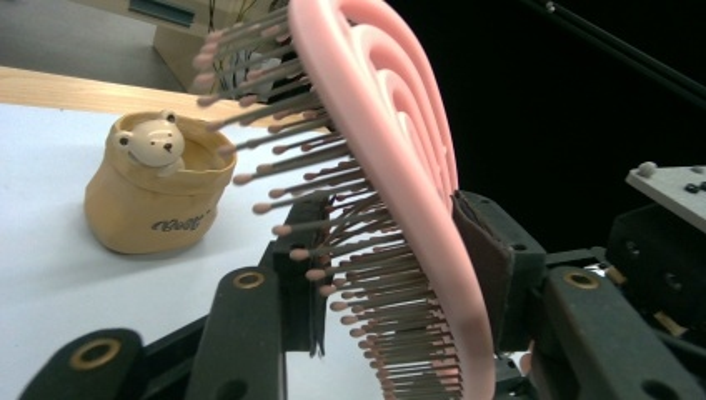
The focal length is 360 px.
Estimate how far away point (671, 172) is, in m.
0.145
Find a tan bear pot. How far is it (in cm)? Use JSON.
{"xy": [150, 209], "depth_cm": 22.5}
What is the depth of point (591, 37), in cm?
82.1
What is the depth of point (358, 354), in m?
0.284
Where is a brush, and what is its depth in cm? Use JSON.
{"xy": [352, 105], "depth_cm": 5.9}
